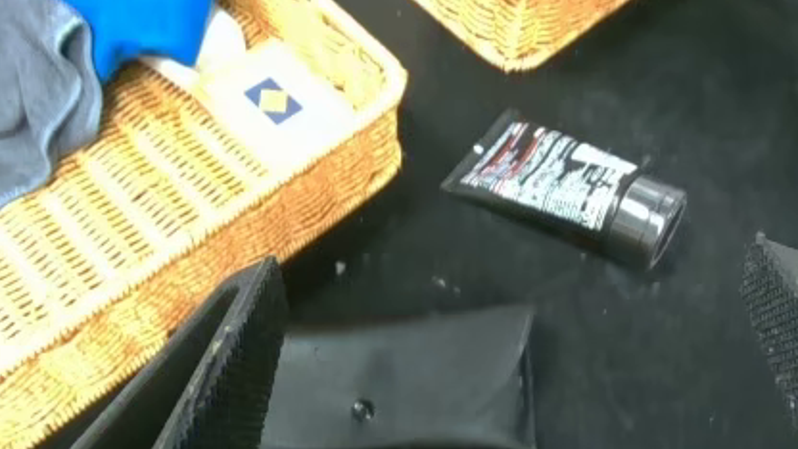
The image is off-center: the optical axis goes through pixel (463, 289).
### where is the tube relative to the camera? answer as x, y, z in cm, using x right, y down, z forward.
(5.8, -5.6, 34.0)

